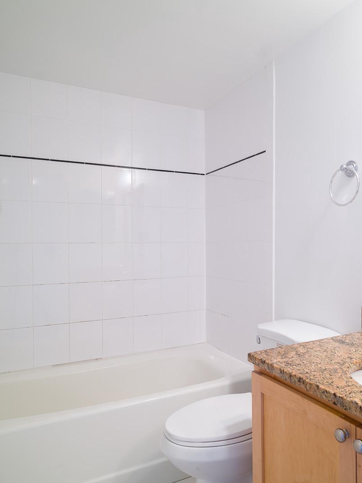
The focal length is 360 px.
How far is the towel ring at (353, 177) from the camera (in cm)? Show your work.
Edges: (347, 161), (347, 205)
Real span ≈ 18.4 cm
Span in the image = 205 − 161 = 44 px
Depth = focal length × real span / span in the image = 360 × 18.4 / 44 = 150.5 cm
